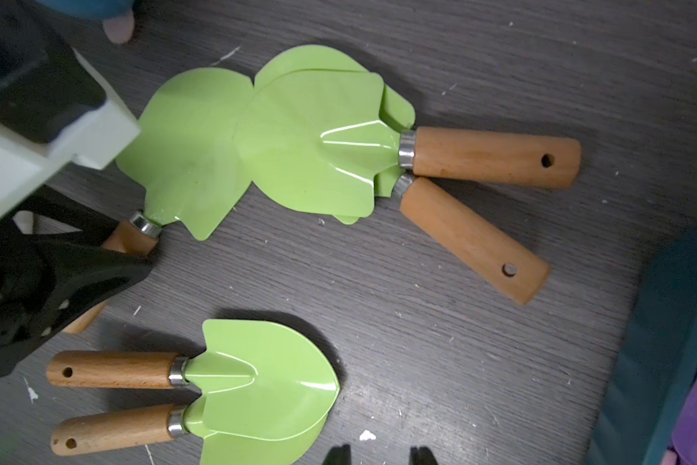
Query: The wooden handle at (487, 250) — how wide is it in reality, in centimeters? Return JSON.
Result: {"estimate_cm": 2.1}
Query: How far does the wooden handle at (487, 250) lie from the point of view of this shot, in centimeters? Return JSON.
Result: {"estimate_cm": 15.8}
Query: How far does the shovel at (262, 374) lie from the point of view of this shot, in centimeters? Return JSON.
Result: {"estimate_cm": 22.0}
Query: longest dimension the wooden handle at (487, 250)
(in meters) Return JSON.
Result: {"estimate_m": 0.078}
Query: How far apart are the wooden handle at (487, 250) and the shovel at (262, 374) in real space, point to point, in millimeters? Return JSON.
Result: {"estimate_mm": 161}
